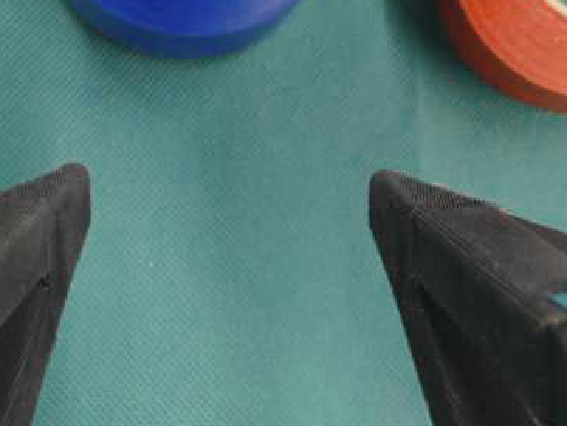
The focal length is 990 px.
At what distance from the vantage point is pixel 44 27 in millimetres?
248

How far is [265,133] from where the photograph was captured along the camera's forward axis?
9.95 inches

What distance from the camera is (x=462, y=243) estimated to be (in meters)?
0.13

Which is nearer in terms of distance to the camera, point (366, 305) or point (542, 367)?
point (542, 367)

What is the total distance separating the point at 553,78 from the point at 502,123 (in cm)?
2.1

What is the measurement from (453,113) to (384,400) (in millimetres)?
75

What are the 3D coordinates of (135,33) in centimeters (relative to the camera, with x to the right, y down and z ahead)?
(-3.5, -4.3, 23.2)

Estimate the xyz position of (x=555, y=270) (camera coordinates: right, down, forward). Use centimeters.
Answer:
(3.0, 0.6, 11.2)

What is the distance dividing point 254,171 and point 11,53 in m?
0.07

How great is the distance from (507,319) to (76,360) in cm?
15.6

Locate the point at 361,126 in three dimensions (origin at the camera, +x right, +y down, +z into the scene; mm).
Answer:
(20, -22, 256)

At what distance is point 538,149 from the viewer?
26.1 centimetres

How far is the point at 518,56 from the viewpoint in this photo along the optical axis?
0.24m

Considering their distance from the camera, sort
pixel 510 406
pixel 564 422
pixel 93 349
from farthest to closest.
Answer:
pixel 93 349 → pixel 510 406 → pixel 564 422

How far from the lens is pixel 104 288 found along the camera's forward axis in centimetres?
24.3

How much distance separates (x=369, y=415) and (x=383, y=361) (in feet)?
0.04

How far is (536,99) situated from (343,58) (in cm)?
5.0

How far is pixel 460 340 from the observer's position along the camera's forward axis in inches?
5.12

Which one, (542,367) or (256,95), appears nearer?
(542,367)

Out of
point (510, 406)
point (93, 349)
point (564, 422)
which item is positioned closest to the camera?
point (564, 422)

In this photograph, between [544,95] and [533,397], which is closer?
[533,397]

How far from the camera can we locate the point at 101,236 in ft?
0.80

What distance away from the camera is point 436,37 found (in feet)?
0.86
